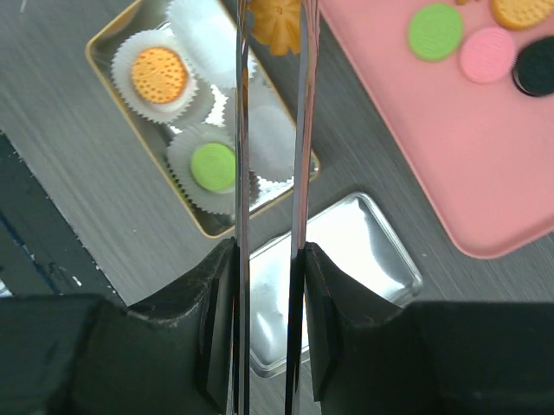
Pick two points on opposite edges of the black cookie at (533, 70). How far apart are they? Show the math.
Actual span ≈ 4.2 cm
Endpoints: (533, 42), (533, 96)
Span in pixels = 96 − 42 = 54 px
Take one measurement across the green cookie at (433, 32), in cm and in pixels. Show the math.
Actual span ≈ 4.3 cm
Endpoints: (409, 32), (462, 32)
Span in pixels = 462 − 409 = 53 px
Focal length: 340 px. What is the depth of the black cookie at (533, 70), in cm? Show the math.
Distance from the camera = focal length × actual span / span in pixels = 340 × 4.2 / 54 = 26.4 cm
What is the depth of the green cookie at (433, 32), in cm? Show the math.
Distance from the camera = focal length × actual span / span in pixels = 340 × 4.3 / 53 = 27.6 cm
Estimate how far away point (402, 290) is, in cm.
32.7
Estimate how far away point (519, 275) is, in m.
0.313
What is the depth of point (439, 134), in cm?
29.9
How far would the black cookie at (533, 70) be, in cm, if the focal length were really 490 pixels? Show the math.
Distance from the camera = focal length × actual span / span in pixels = 490 × 4.2 / 54 = 38.1 cm
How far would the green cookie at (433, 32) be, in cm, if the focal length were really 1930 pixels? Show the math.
Distance from the camera = focal length × actual span / span in pixels = 1930 × 4.3 / 53 = 156.6 cm
